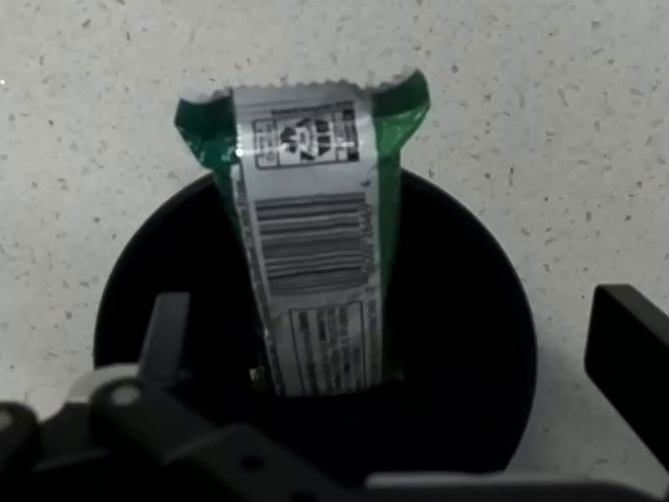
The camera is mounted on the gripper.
Operator: Find the real distance, not the image one, between the point at column 28, row 80 and the point at column 401, row 6. Use m. A rough figure will do.
Robot: 0.13
Operator: Find the real distance, not the image one, between the point at column 654, row 211 and the point at column 497, row 226. Use m. A rough figure will do.
Robot: 0.05
Operator: Find the real distance, not the image one, between the point at column 37, row 197 and the point at column 155, row 371. Use m. A rough figure will do.
Robot: 0.16
